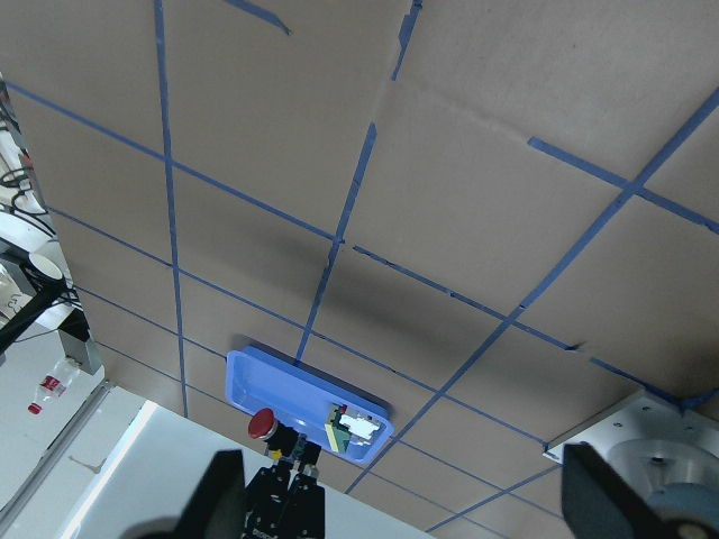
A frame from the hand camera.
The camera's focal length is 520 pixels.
<question>How long would a straight line from point [410, 267] to point [219, 64] be (inches)? Leave out the unit.</question>
<answer>12.4</answer>
<question>Check the photo: how much farther is point [200, 266] than point [410, 267] (inches)? Leave out the unit.</question>
<answer>6.8</answer>
<question>Depth-wise, how much farther is point [243, 383] than point [524, 354] (inches)? Leave out the unit.</question>
<answer>15.1</answer>
<question>What depth would a depth sensor at the camera report for point [407, 431] (inches)? Leave out the unit.</question>
<answer>39.1</answer>
<question>Compare the depth of point [254, 339] and point [219, 64]. Which is farther?</question>
<answer>point [254, 339]</answer>
